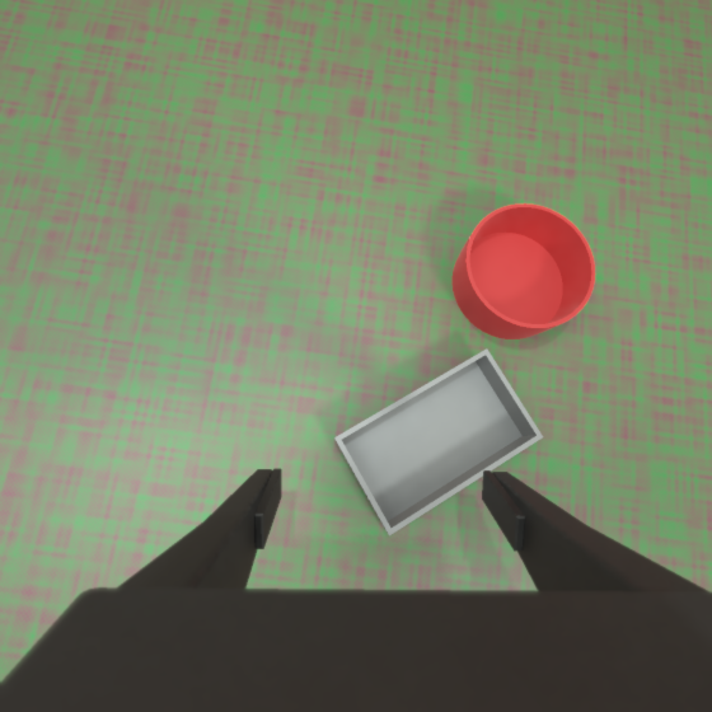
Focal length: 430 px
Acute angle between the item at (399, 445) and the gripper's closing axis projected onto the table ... 31°
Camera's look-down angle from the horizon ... 78°
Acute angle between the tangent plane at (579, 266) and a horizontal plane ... 88°
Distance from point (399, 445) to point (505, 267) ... 9 cm
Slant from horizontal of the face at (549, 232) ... 88°
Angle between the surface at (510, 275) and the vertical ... 90°
